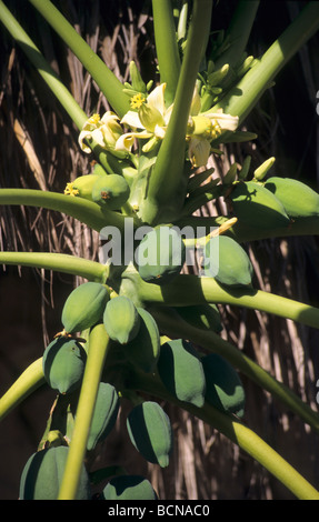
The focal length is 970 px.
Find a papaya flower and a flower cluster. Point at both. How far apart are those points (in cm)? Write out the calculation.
Papaya flower: pixel (206, 130), depth: about 144.0 cm
Flower cluster: pixel (156, 127), depth: about 145.7 cm
Difference across the image: about 7.4 cm
Depth difference = 145.7 - 144.0 = 1.7 cm
Total distance = sqrt(difference across the image^2 + depth difference^2) = sqrt(7.4^2 + 1.7^2) = 7.6 cm
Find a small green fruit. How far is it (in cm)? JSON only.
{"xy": [49, 475], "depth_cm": 131.0}
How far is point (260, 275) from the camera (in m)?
1.922
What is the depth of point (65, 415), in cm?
143.4
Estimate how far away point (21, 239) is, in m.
1.930
